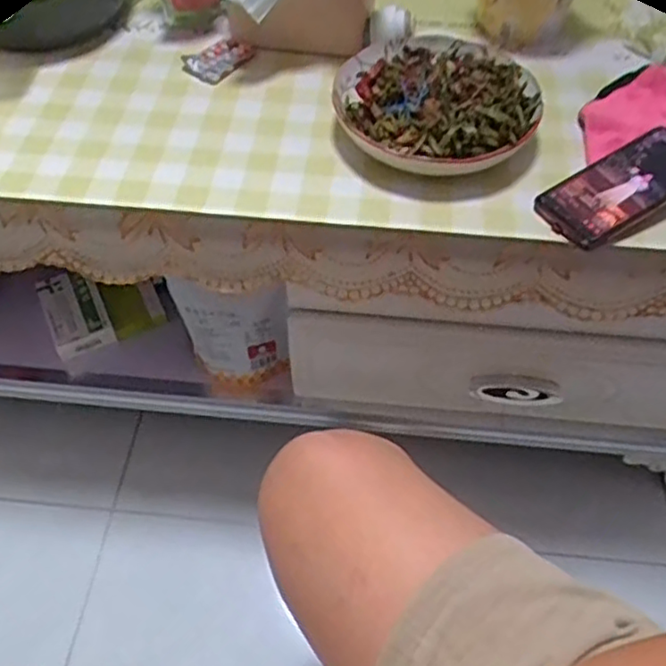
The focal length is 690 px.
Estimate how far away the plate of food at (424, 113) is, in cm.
71.3
